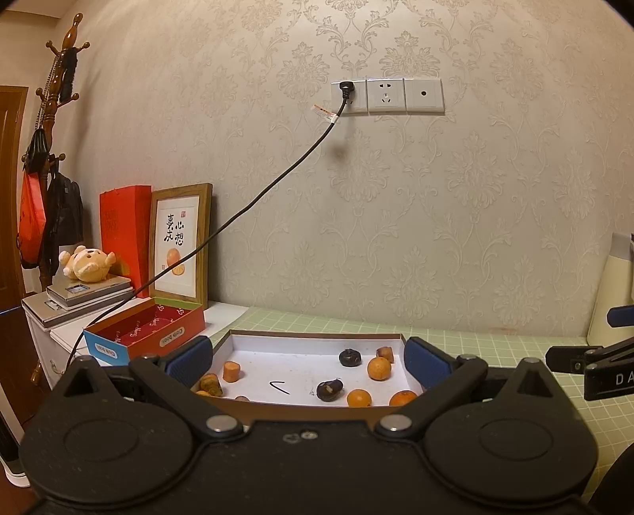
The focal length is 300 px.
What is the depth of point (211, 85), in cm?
73.2
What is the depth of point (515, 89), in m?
0.462
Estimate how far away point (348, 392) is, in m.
0.429
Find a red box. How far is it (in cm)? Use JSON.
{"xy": [124, 208], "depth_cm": 82.6}
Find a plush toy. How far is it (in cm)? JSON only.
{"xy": [89, 265], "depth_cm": 76.1}
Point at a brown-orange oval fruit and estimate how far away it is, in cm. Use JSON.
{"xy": [357, 397], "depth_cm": 38.0}
